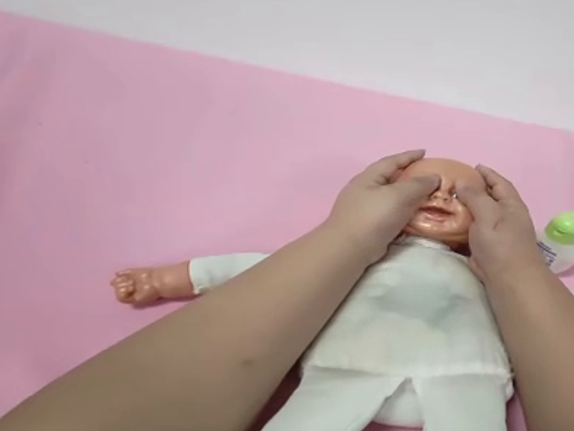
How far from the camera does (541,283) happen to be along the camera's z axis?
12.85 inches

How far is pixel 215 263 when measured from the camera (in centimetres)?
42.8

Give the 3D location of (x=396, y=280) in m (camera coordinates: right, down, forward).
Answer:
(0.087, 0.071, 0.372)

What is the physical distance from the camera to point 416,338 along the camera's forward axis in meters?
0.317

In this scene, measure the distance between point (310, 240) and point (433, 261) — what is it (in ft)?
0.358

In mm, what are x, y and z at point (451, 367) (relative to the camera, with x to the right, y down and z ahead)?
(107, 138, 294)

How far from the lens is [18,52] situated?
2.676 feet

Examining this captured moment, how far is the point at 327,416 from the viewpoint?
285 mm

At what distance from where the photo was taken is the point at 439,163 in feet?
1.418

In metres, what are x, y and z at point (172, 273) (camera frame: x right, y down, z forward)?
(-0.085, 0.064, 0.438)

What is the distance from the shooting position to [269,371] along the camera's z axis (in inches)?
12.96

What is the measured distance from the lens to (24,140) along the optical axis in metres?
0.646

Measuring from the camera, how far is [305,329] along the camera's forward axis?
1.173ft
